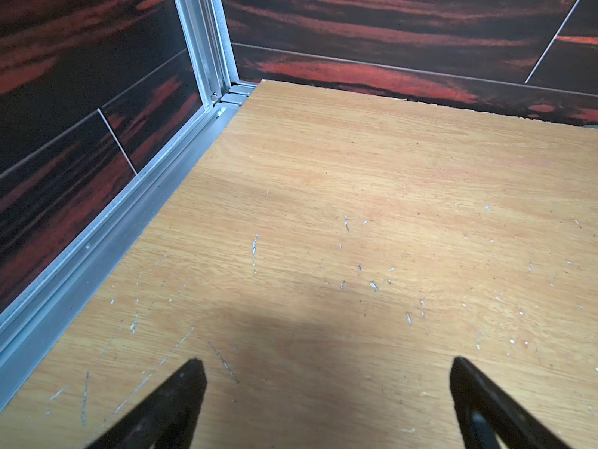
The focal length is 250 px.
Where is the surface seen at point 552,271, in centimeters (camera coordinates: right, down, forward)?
(21.9, 3.7, 19.7)

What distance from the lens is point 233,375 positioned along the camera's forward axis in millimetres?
161

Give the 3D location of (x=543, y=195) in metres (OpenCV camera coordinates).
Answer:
(0.268, -0.030, 0.252)

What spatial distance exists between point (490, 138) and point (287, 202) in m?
0.288

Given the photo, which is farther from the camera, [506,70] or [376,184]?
[506,70]

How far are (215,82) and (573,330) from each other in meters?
0.504

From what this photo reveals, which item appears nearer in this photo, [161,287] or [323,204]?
[161,287]

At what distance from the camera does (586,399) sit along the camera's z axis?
0.143 meters

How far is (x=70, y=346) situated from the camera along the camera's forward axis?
0.177m

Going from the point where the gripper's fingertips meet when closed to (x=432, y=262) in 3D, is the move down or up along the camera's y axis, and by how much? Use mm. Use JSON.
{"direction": "up", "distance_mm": 21}

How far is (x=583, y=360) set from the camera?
0.512 feet

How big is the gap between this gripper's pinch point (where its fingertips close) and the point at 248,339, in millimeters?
92

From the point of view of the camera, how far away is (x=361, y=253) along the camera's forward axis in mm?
212

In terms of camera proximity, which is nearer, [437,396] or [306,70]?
[437,396]

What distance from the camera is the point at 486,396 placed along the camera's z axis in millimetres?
67

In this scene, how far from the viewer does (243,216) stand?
0.242m

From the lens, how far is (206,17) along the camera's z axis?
364mm

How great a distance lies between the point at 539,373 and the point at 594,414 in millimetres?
32

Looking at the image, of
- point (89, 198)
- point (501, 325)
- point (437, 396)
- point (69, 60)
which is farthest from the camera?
point (89, 198)

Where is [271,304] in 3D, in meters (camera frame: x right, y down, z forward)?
(-0.019, 0.056, 0.188)

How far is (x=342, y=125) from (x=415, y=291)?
9.02 inches

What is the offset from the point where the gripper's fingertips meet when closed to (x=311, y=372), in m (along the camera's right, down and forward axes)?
(0.000, 0.037, 0.065)

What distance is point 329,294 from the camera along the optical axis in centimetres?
19.1

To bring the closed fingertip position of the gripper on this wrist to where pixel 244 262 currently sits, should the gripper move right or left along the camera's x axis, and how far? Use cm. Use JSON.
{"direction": "left", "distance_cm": 5.2}

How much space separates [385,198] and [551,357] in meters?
0.169

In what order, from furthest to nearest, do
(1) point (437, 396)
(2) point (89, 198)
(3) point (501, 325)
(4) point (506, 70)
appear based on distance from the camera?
1. (4) point (506, 70)
2. (2) point (89, 198)
3. (3) point (501, 325)
4. (1) point (437, 396)

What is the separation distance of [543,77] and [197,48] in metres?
0.473
